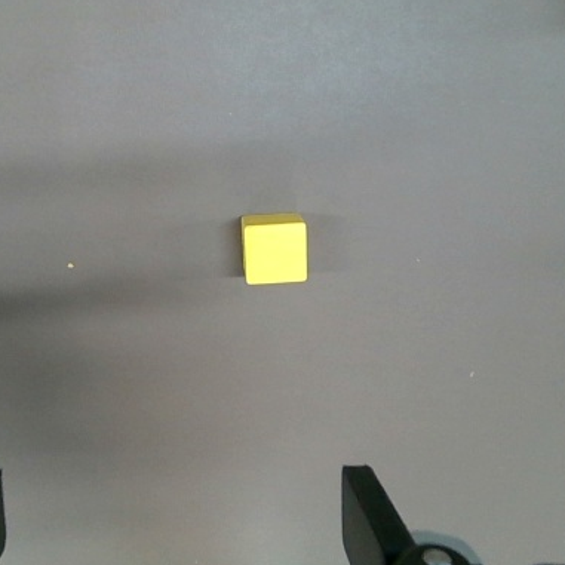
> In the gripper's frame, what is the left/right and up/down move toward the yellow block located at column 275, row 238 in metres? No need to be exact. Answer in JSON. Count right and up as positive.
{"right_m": 0.07, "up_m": 0.05}
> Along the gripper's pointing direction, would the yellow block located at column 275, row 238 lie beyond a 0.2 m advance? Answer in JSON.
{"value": true}
